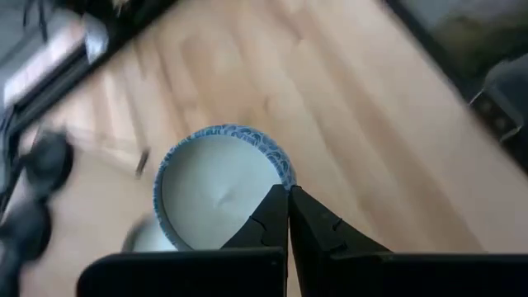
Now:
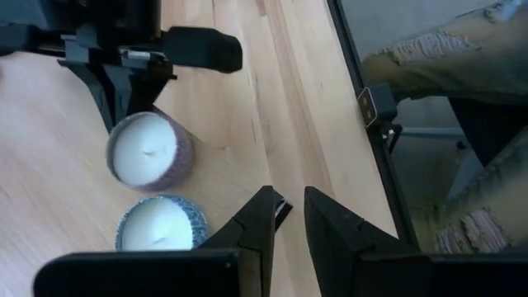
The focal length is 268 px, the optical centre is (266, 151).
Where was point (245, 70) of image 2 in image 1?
[301, 112]
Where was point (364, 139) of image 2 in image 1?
[498, 155]
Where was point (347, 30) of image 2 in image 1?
[415, 18]
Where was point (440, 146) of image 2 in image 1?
out of view
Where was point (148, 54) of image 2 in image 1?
hidden
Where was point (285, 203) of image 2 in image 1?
hidden
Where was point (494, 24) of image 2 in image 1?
out of view
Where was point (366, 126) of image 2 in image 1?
[498, 138]
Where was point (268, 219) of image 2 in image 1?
on the gripper
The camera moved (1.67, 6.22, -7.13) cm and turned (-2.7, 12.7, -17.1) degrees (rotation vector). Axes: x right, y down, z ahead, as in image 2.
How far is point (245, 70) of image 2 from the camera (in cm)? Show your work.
Same point in image 1: (301, 112)
Lens distortion: small
Without the rotation = (301, 112) rotated by (2.7, -12.7, 17.1) degrees = (254, 103)
Shift in y = 103 - 70 = 33 px
Pixels from centre = 103 - 151 = -48 px
Depth = (focal length * move down - pixels from centre * move ahead) / shift = (268 * 6.22 - (-48) * (-7.13)) / 33 = (1666.96 - 342.24) / 33 = 1324.72 / 33 = 40.1 cm
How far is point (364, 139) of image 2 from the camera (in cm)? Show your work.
Same point in image 1: (498, 155)
Lens distortion: small
Without the rotation = (498, 155) rotated by (2.7, -12.7, 17.1) degrees = (402, 193)
Shift in y = 193 - 139 = 54 px
Pixels from centre = 193 - 151 = 42 px
Depth = (focal length * move down - pixels from centre * move ahead) / shift = (268 * 6.22 - 42 * (-7.13)) / 54 = (1666.96 - (-299.46)) / 54 = 1966.42 / 54 = 36.4 cm
